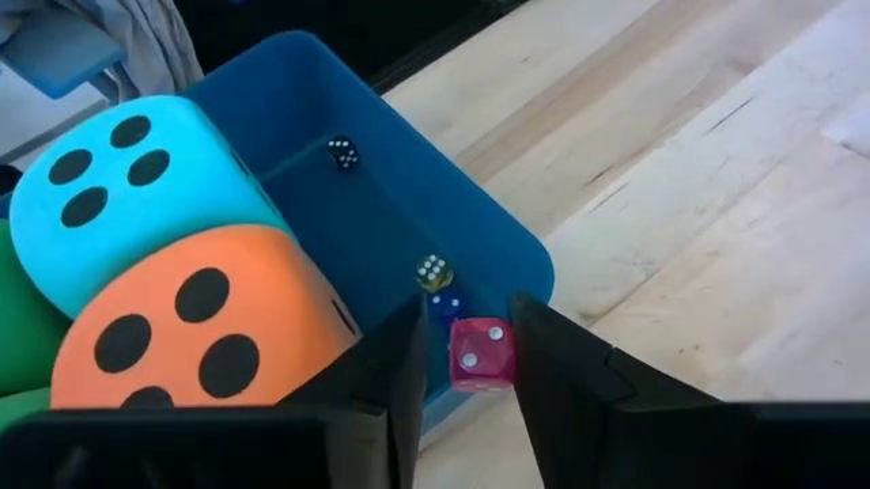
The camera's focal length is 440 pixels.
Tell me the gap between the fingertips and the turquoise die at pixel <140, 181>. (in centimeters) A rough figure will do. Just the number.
13
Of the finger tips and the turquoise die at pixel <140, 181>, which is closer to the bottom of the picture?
the finger tips
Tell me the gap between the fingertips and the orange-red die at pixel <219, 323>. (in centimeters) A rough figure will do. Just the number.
7
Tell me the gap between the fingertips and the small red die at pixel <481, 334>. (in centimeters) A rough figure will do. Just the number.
1
